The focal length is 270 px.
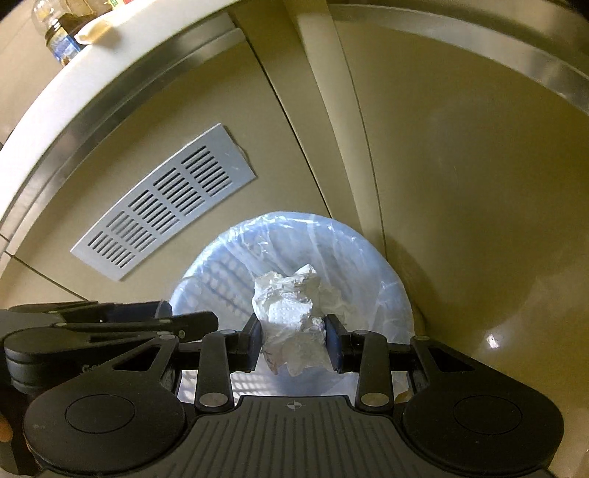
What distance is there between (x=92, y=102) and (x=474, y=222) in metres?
0.294

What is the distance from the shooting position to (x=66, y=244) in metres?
0.239

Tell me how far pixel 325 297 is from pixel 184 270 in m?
0.274

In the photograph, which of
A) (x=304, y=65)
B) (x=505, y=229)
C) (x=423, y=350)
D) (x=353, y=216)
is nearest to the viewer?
(x=423, y=350)

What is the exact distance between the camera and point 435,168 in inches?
6.32

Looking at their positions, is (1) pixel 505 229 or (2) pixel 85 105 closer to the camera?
(1) pixel 505 229

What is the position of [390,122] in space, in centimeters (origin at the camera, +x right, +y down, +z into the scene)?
(7.3, -9.7, 17.8)

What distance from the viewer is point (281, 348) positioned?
4.94 inches

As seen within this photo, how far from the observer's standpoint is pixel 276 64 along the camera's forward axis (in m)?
0.214

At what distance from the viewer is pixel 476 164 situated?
117 millimetres

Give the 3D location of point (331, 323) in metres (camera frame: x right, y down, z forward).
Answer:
(0.018, 0.031, 0.118)

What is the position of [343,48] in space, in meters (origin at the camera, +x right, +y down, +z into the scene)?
(0.038, -0.150, 0.157)

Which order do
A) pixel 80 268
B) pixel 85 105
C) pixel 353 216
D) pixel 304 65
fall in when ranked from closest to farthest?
pixel 85 105, pixel 304 65, pixel 80 268, pixel 353 216

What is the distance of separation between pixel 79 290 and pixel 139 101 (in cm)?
26.2

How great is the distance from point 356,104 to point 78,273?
367mm

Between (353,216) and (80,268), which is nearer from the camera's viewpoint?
(80,268)

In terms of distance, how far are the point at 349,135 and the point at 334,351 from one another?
23.8 cm

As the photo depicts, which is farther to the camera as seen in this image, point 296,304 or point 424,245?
point 424,245

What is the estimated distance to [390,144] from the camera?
0.200 metres

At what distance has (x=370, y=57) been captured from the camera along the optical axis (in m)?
0.139

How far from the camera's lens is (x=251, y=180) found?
0.304 m

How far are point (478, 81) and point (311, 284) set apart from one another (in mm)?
127

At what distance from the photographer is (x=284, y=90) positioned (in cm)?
23.9
